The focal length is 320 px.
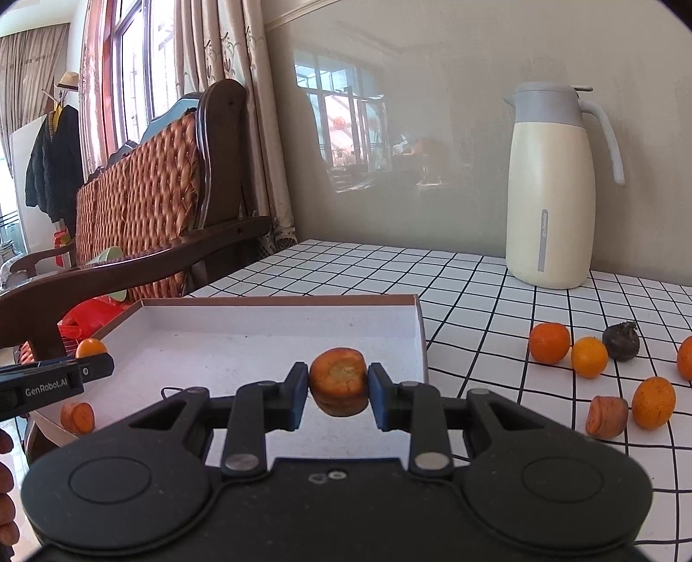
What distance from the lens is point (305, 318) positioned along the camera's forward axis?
1.062ft

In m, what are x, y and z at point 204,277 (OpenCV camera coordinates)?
(-0.275, -0.035, 0.626)

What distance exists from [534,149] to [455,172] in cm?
20.2

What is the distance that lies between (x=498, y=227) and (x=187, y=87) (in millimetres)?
860

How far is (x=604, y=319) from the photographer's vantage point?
28.1cm

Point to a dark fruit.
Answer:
(622, 342)

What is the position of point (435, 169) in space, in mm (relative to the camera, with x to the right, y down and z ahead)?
(175, -225, 534)

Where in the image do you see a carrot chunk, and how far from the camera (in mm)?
[338, 381], 125 mm

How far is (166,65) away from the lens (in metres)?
1.059

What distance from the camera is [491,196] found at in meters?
0.492

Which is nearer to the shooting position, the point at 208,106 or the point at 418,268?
the point at 418,268

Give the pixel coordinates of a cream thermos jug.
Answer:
(549, 190)

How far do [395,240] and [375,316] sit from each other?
1.195 ft

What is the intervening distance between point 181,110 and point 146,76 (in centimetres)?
87.7

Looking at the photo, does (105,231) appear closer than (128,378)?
No

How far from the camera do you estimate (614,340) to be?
21.7 cm

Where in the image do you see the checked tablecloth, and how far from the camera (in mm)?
(476, 303), 363 mm

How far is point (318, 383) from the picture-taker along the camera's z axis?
4.98 inches

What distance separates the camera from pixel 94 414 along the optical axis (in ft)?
0.756

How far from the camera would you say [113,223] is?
96.9cm
